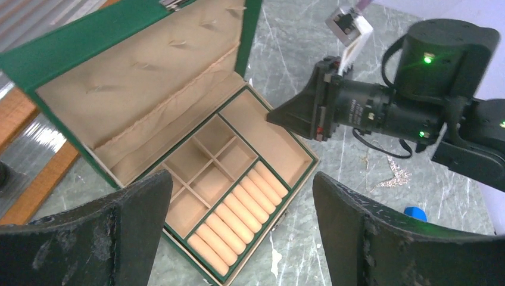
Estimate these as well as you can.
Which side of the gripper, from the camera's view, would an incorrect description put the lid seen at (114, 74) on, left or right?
Right.
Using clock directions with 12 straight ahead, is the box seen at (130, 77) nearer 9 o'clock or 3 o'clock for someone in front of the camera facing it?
3 o'clock.
